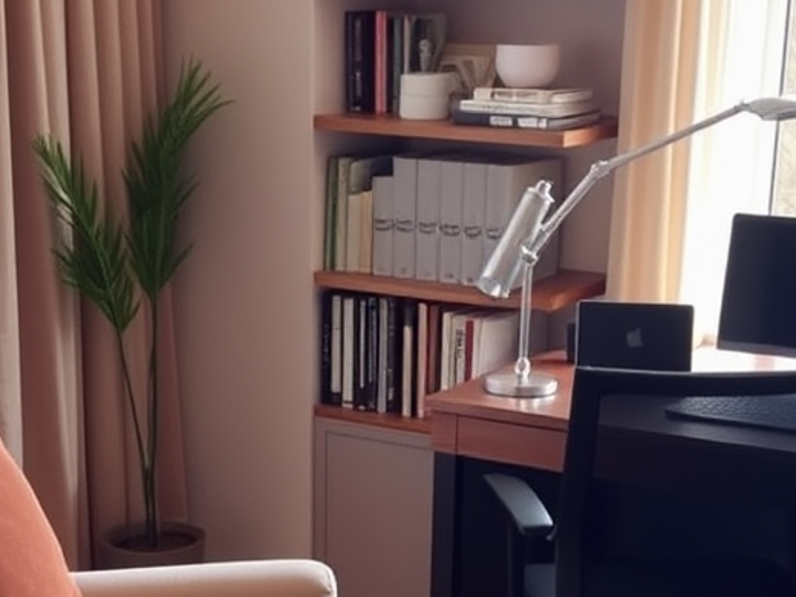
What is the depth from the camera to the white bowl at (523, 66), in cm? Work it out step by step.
Edge pixels: (495, 66), (560, 66)
True size across the line of sight ~ 12.3 cm
Size in pixels = 560 - 495 = 65 px
Focal length ~ 1870 px
Distance from the camera = focal length * true size / size in pixels = 1870 * 12.3 / 65 = 353.9 cm
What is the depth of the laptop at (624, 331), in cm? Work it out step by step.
Edge pixels: (571, 332), (693, 339)
True size across the line of sight ~ 20.3 cm
Size in pixels = sqrt((693 - 571)**2 + (339 - 332)**2) = 122 px
Distance from the camera = focal length * true size / size in pixels = 1870 * 20.3 / 122 = 311.2 cm
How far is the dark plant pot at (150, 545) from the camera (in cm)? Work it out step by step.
Edge pixels: (96, 546), (204, 544)
True size across the line of sight ~ 21.4 cm
Size in pixels = sqrt((204 - 96)**2 + (546 - 544)**2) = 108 px
Distance from the camera = focal length * true size / size in pixels = 1870 * 21.4 / 108 = 370.5 cm
